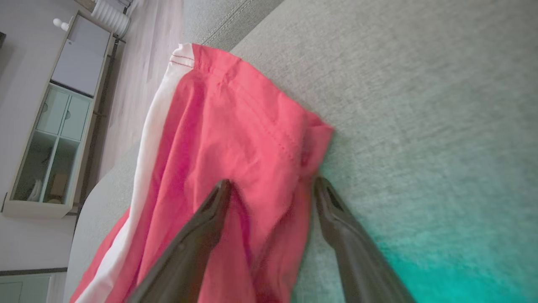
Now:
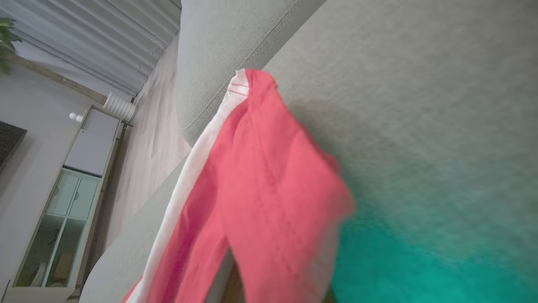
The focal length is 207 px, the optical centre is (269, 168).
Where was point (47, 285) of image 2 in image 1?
[44, 201]
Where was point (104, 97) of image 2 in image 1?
[92, 2]
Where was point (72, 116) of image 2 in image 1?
[57, 23]
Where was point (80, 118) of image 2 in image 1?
[65, 25]
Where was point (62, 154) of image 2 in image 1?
[49, 67]
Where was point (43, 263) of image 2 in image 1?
[38, 180]
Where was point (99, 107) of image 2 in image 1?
[87, 15]
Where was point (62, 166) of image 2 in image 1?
[49, 80]
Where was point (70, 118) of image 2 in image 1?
[55, 24]
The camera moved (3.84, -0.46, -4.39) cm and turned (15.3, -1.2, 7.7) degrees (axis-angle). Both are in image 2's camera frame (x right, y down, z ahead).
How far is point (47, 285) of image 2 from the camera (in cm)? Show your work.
Match in image 1: (44, 201)
Lens distortion: too large to triangulate
Depth ~ 134.5 cm
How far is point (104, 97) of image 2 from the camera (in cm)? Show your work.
Match in image 1: (92, 2)
Lens distortion: too large to triangulate
Depth ~ 267.2 cm
